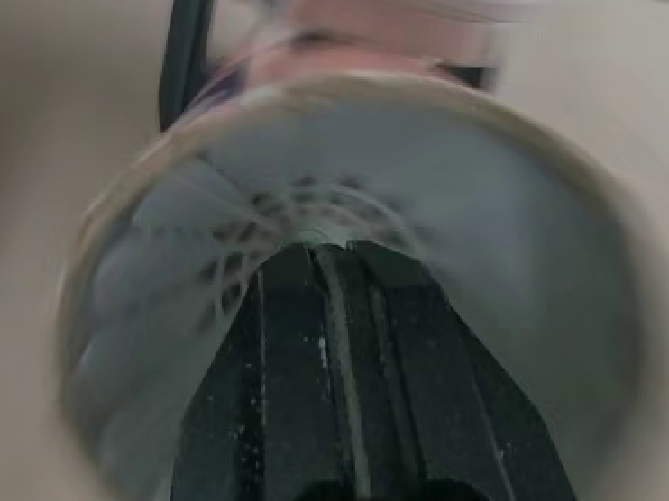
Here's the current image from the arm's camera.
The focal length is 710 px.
range to the shuttlecock at pixel (190, 242) (inches):
3.9
estimated depth of the point at (388, 89) (inches):
3.6
lens-to-point at (146, 181) distance (inches):
3.6
measured depth of the point at (332, 314) (inches):
2.9
lens-to-point at (421, 417) distance (inches):
2.5
depth at the point at (614, 269) (inches):
3.5
